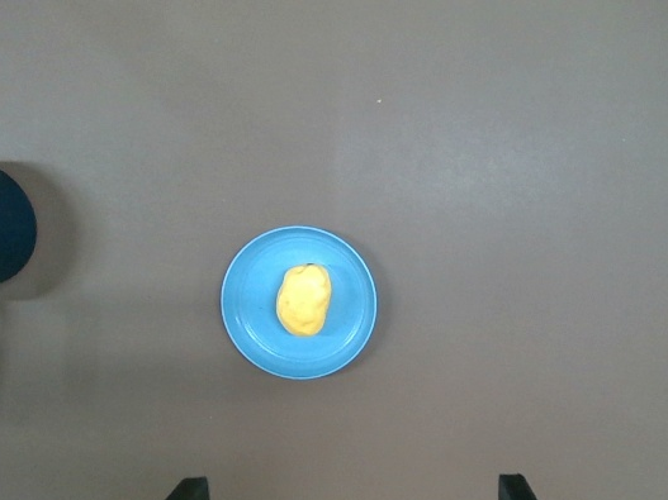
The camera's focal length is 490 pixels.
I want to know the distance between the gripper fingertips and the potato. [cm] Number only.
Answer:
44.6
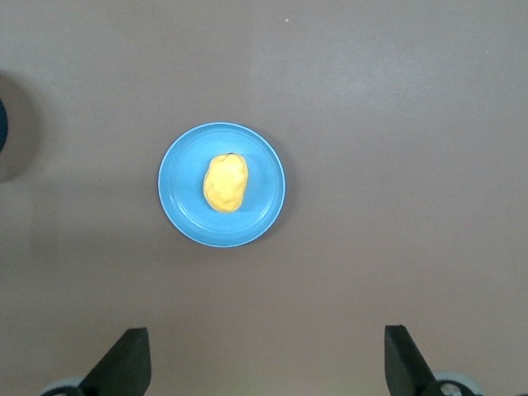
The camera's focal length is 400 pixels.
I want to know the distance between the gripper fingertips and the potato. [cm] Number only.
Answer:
44.6
